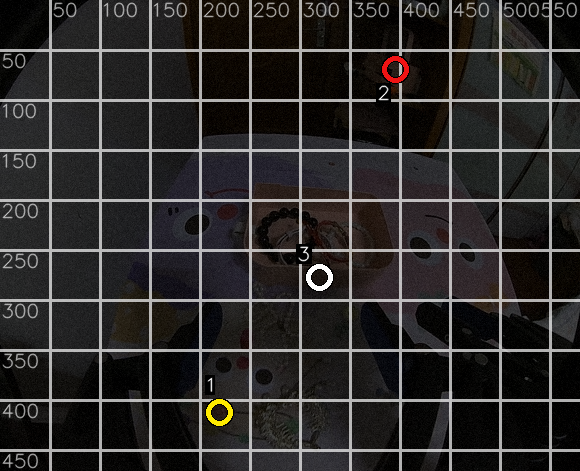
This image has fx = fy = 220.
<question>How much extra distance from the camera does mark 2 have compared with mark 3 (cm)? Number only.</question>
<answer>37.2</answer>
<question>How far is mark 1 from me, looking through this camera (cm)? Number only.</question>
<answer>17.7</answer>
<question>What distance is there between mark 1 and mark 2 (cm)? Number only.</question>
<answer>112.0</answer>
